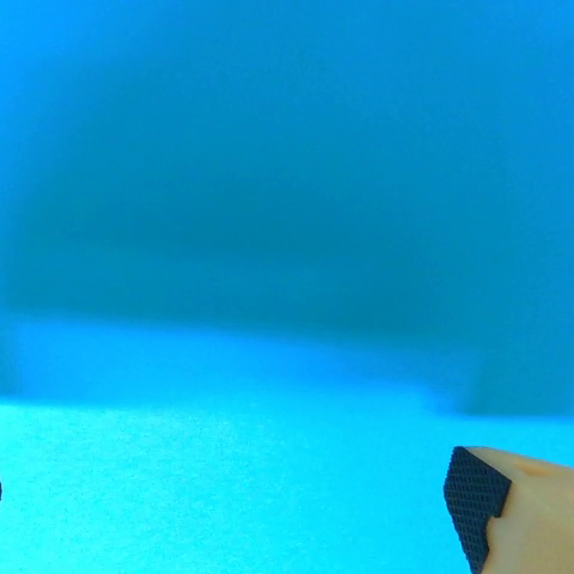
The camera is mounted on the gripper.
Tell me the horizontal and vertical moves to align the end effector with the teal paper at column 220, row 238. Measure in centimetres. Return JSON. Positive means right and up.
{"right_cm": 0.0, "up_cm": 4.1}
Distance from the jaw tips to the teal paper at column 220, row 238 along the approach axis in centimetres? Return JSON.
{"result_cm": 2.2}
